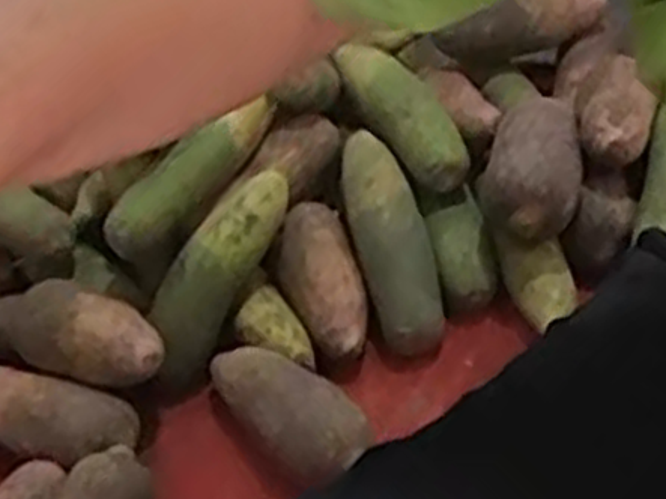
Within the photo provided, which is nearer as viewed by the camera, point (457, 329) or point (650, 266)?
point (650, 266)

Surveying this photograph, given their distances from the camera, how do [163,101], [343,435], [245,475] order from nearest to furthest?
[163,101], [343,435], [245,475]

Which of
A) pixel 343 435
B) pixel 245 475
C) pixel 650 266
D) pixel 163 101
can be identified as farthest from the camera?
pixel 245 475

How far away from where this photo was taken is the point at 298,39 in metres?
0.347

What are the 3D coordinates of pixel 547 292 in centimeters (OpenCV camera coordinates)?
(17.6, 3.5, 87.2)

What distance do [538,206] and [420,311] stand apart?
5.01 inches

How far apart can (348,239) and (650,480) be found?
577 mm

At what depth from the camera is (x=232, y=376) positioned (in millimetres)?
839

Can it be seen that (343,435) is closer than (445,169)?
Yes

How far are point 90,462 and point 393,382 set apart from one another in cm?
24.8

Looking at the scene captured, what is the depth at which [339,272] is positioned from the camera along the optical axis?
35.06 inches

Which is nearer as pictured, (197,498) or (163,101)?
(163,101)

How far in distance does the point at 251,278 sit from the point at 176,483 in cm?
17.4

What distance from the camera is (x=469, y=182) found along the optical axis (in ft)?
3.120

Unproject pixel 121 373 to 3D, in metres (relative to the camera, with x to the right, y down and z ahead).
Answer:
(-0.162, 0.095, 0.840)

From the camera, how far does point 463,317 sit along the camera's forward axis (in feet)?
2.975

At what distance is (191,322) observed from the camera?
2.870 ft

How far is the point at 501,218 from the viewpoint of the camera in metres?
0.875

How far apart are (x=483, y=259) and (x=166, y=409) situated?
28.9 centimetres

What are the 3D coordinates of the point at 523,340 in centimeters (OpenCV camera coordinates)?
(16.3, 7.8, 91.2)

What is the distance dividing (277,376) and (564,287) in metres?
0.245

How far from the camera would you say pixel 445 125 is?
94.3 cm

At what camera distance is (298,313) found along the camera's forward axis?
0.887m
